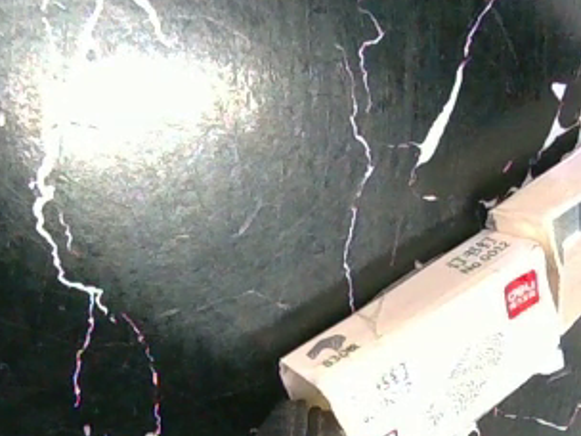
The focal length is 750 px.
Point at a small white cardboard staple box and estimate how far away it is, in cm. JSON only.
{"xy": [408, 373], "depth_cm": 13.7}
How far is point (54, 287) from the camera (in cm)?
11.1
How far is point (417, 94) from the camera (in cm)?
13.3
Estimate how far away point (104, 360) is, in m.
0.121
